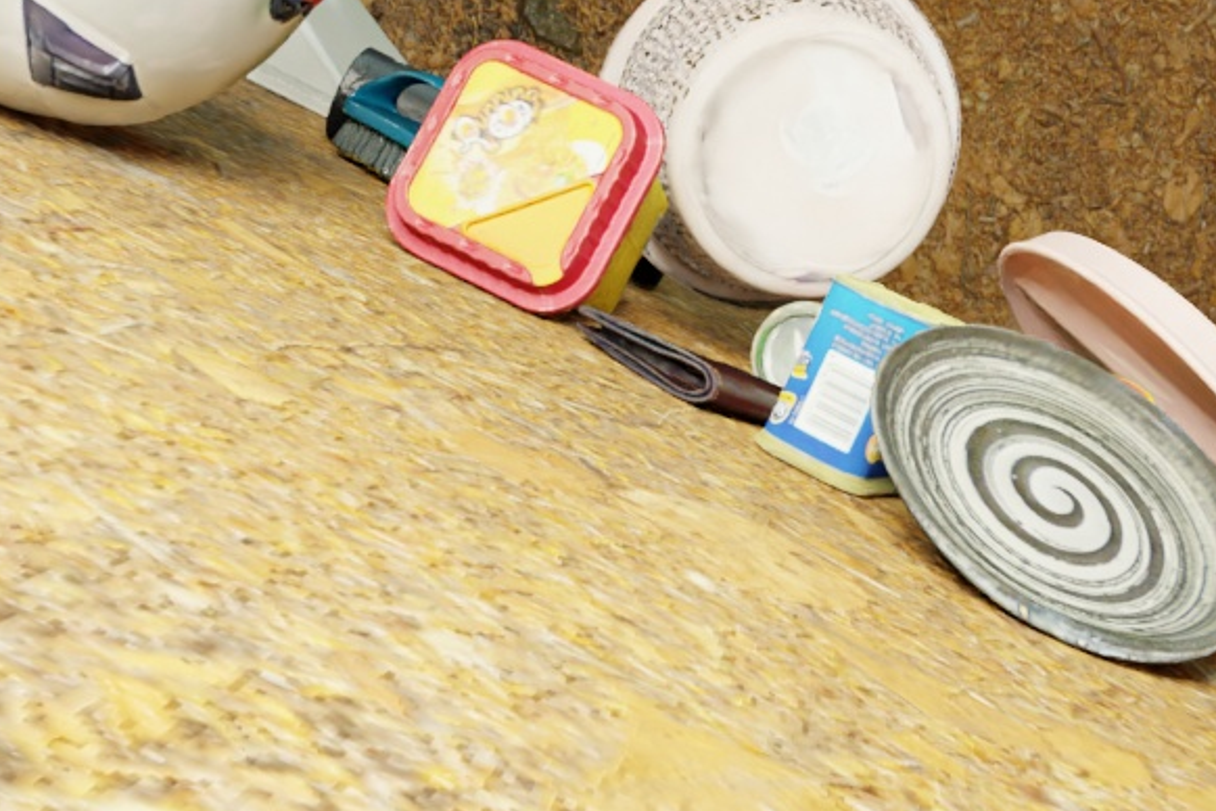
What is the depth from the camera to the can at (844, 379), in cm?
85.8
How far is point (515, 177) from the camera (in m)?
1.263
